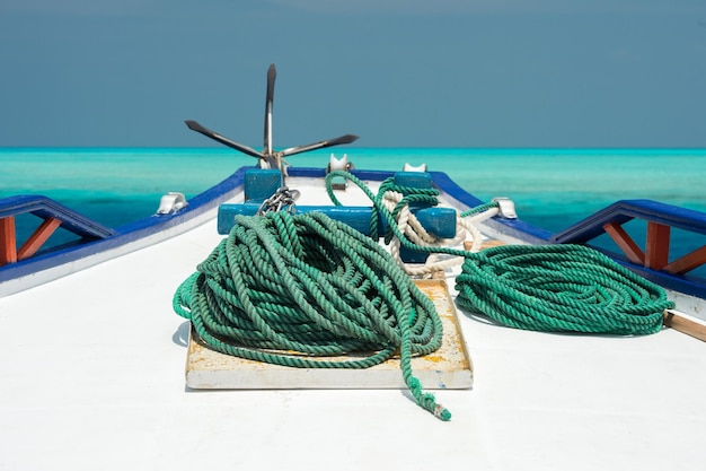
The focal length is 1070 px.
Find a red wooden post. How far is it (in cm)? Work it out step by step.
Location: (656, 245)
Endpoints: (655, 269), (658, 223)
Size in pixels = sqrt((658 - 655)^2 + (269 - 223)^2) = 46 px
True size: about 14.0 cm
Distance = focal length * true size / size in pixels = 1070 * 14.0 / 46 = 325.7 cm
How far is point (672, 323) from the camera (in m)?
2.910
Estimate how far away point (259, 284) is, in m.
2.591
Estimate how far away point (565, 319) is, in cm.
281.7
